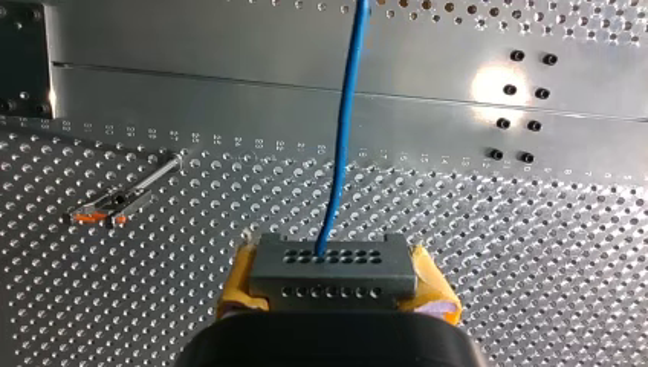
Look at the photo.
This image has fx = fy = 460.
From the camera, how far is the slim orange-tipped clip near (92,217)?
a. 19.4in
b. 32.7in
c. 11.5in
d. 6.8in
c

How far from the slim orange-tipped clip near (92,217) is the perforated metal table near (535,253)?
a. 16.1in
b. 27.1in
a

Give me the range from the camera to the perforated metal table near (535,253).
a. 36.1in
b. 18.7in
b

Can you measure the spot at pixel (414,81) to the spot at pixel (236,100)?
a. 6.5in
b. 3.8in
a

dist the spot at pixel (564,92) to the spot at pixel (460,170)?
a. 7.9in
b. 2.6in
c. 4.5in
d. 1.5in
c

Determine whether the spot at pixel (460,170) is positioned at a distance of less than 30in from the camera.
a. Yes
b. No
a

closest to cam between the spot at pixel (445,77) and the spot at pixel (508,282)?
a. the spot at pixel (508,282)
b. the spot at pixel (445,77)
b

